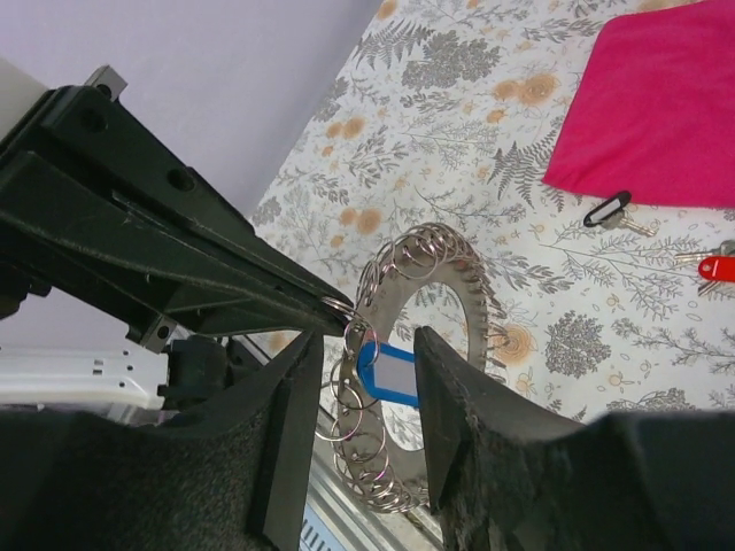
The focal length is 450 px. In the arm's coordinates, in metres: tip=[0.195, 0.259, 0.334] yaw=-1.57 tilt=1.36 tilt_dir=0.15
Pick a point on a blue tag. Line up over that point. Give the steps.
Blue tag: pixel (388, 378)
Going straight down, the gripper lands at: (573, 432)
Offset right in the picture ≈ -0.020 m
Offset up in the picture ≈ -0.002 m
Picture right, in the arm's axes = (cos(yaw), sin(yaw)) = (cos(-1.57), sin(-1.57)) = (0.001, -1.000)
Picture up, in the arm's axes = (-sin(yaw), cos(yaw)) = (1.000, 0.001)
Move = offset right × picture right + offset up × picture up = -0.020 × (0.001, -1.000) + (-0.002) × (1.000, 0.001) = (-0.002, 0.020) m
Goal = tip + move = (0.195, 0.259) + (-0.002, 0.020) = (0.193, 0.279) m
Distance to move = √((-0.002)² + 0.020²) = 0.02010 m
Lined up before moving (within 0.02 m)? 0.02010 ≥ 0.02, so no
